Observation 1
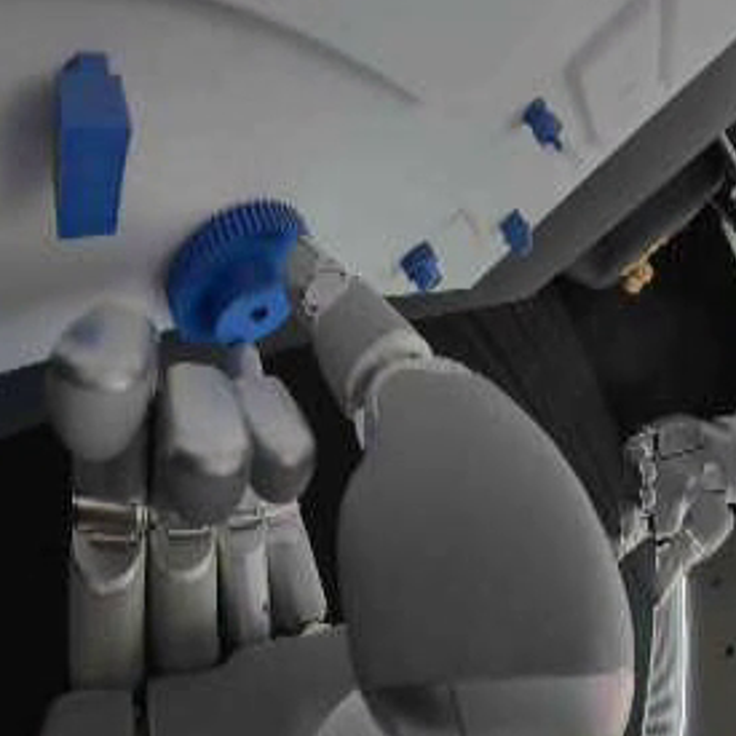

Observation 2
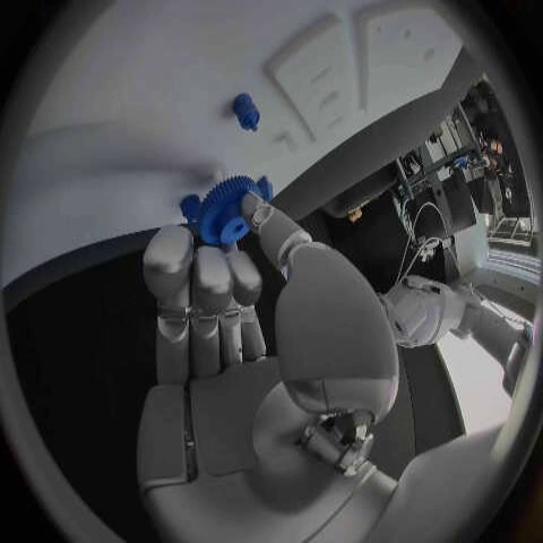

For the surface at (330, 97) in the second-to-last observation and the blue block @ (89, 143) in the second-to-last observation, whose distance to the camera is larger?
the surface at (330, 97) in the second-to-last observation

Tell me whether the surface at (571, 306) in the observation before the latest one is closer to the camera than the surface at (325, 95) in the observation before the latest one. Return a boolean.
false

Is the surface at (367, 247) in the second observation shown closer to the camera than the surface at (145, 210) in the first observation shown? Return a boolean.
false

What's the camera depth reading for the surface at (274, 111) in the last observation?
9.3 centimetres

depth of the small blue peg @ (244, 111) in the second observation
7.3 centimetres

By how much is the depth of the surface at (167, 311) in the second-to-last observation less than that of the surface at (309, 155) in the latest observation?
4.0 centimetres

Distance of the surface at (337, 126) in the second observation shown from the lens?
13.1 centimetres

